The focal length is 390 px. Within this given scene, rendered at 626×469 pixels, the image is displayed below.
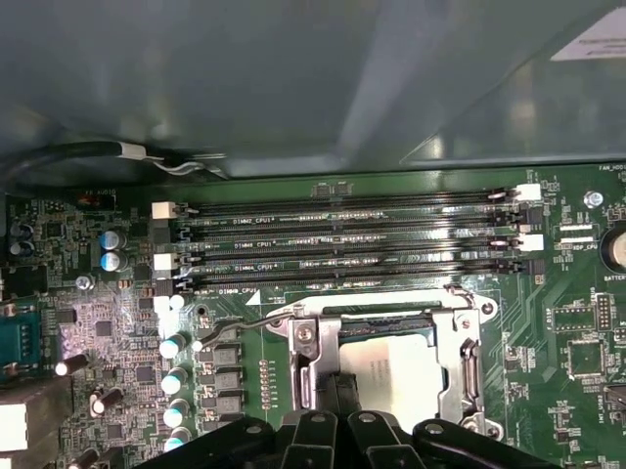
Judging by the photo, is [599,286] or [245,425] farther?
[599,286]

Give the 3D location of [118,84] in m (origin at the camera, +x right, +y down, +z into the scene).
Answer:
(-0.041, -0.033, 0.081)

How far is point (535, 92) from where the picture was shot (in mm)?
89

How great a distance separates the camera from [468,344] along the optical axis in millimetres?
169

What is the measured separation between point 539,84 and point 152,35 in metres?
0.080

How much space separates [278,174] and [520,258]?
11.0cm

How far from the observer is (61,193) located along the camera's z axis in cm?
16.4

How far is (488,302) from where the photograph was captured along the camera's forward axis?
0.174 meters

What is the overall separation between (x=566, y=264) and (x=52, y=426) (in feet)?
0.767

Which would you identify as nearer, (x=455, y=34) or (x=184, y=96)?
(x=455, y=34)

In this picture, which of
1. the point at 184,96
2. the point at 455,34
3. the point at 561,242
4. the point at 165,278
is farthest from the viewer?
the point at 561,242

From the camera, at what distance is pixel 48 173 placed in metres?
0.140

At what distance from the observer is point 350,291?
0.172m

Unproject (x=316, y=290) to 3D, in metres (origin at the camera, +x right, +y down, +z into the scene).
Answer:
(0.002, 0.022, 0.172)

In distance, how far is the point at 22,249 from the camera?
16.5 centimetres

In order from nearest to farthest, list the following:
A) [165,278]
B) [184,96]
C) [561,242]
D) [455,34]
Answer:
1. [455,34]
2. [184,96]
3. [165,278]
4. [561,242]

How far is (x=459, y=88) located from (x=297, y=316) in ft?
0.372

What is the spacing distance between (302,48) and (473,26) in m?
0.029

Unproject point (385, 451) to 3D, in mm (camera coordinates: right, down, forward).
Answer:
(16, 47, 85)

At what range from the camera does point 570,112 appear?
4.16 inches

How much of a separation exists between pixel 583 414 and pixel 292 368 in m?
0.136

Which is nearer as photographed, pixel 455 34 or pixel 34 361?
pixel 455 34

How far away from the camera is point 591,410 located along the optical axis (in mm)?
176
